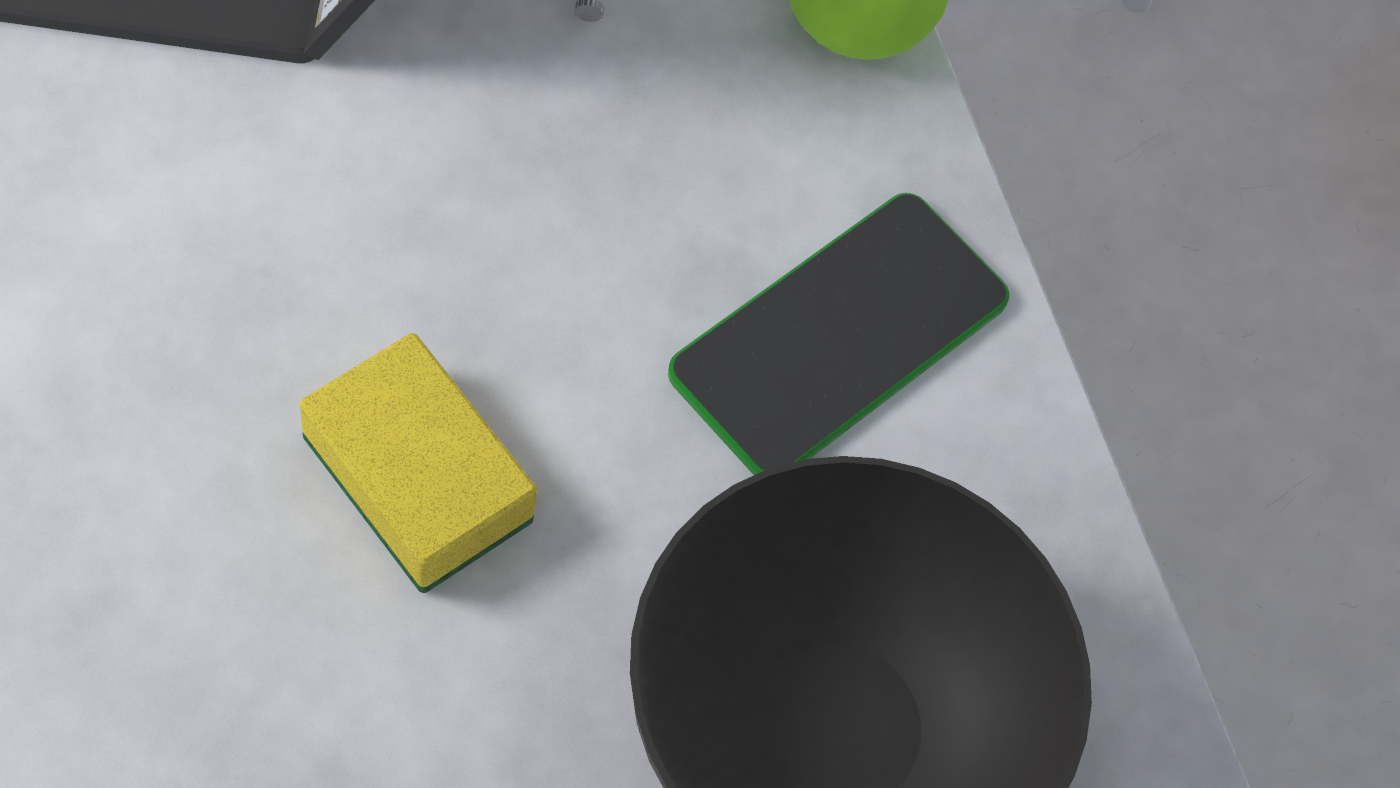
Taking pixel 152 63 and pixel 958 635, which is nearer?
pixel 958 635

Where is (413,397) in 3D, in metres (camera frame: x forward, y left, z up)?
(1.052, 0.124, -0.002)

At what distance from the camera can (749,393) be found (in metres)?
1.10

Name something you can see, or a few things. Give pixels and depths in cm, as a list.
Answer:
- phone (838, 334): 112.0 cm

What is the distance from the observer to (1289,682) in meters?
1.97

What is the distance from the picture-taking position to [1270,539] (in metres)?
2.03

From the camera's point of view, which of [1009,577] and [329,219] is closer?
[1009,577]

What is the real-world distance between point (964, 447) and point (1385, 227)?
1.19 metres

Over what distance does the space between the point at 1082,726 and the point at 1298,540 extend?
1.11 metres

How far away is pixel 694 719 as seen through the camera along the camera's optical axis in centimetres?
102.3

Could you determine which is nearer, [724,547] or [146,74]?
[724,547]

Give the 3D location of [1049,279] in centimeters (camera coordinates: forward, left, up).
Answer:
(211.3, -30.5, 10.0)

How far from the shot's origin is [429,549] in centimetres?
102.2

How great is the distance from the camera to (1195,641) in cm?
197.7

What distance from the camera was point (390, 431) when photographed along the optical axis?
1043mm

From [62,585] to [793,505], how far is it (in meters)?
0.31

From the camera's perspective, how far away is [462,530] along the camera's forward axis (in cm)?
102.7

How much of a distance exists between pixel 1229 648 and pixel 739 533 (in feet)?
3.43
